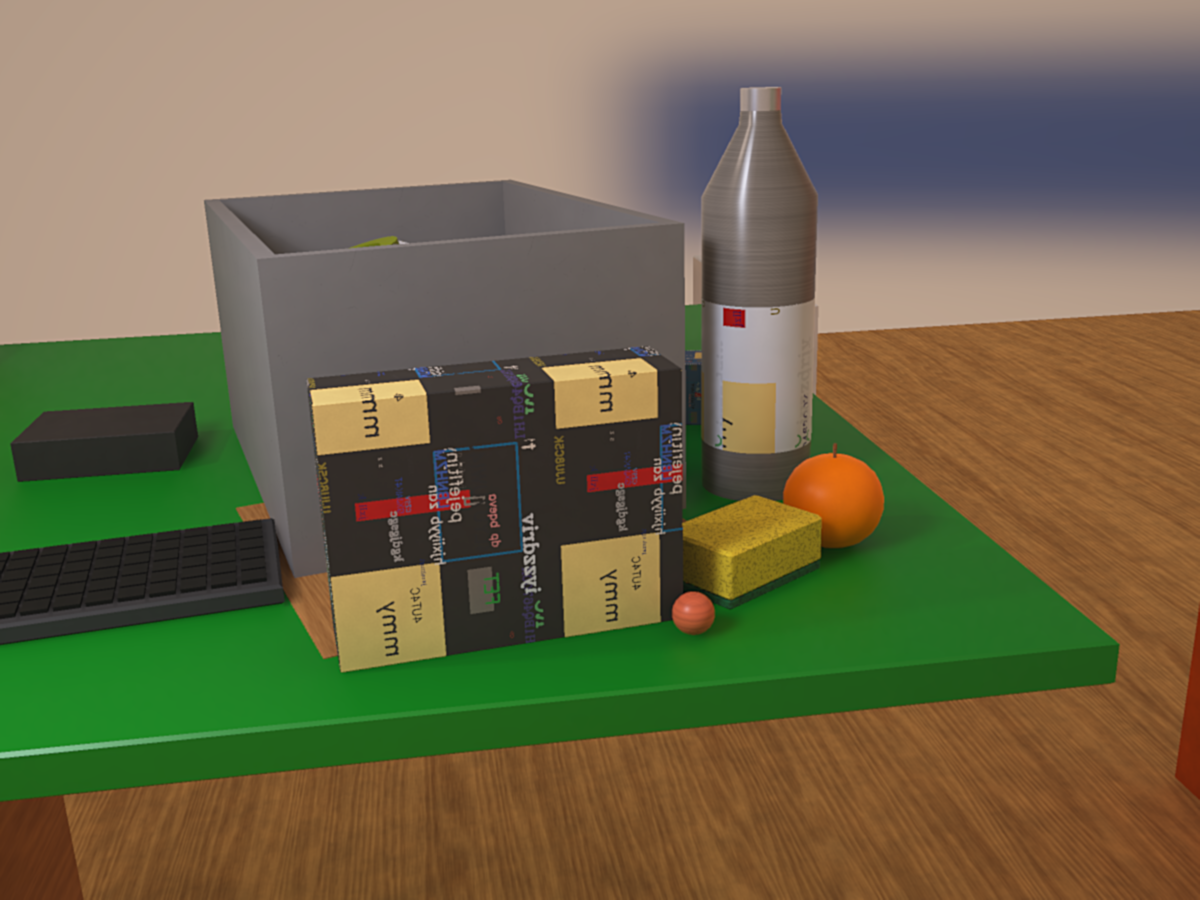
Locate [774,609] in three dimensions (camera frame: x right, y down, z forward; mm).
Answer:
(111, 101, 753)

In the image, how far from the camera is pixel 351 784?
2.227 metres

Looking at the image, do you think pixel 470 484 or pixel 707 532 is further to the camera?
pixel 707 532

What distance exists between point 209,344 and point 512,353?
32.48 inches

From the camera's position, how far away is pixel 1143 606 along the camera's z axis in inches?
111.80

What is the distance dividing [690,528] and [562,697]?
172 mm

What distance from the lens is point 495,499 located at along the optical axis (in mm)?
683

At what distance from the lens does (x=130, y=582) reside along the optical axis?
0.777 meters

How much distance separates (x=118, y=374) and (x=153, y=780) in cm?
86.3

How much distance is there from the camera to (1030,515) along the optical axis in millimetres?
3411

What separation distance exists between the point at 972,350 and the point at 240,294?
481.7cm

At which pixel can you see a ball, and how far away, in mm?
(693,613), 709 mm

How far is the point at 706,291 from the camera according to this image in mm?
913

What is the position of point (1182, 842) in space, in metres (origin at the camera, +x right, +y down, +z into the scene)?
(0.980, 0.661, 1.998)

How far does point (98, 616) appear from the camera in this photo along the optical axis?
0.745m

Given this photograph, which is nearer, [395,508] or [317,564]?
[395,508]

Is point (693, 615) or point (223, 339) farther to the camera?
point (223, 339)

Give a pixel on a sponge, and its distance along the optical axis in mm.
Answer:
(749,550), 753 mm

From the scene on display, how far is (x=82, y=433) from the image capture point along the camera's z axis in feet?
3.408
